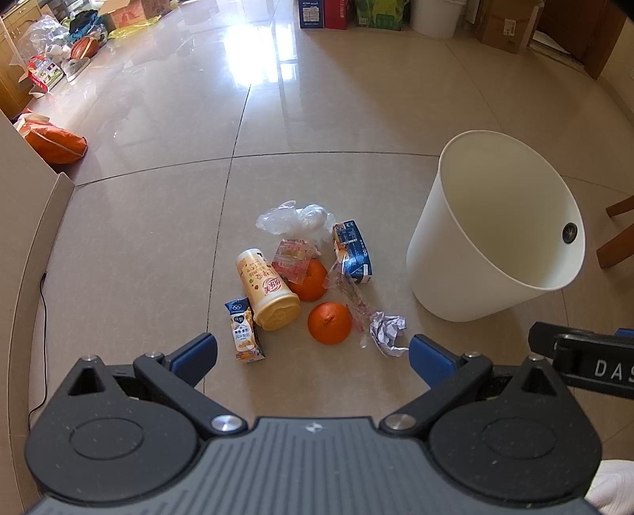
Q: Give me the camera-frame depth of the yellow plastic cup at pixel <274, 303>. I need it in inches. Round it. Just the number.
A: 18
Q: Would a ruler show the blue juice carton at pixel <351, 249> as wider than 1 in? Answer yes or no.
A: yes
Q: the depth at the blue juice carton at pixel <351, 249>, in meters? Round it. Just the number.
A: 0.53
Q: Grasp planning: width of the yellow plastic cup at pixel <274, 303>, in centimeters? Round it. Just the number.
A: 6
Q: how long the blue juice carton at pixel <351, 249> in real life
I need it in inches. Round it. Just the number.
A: 5
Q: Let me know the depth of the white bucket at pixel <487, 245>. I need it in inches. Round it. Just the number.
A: 19
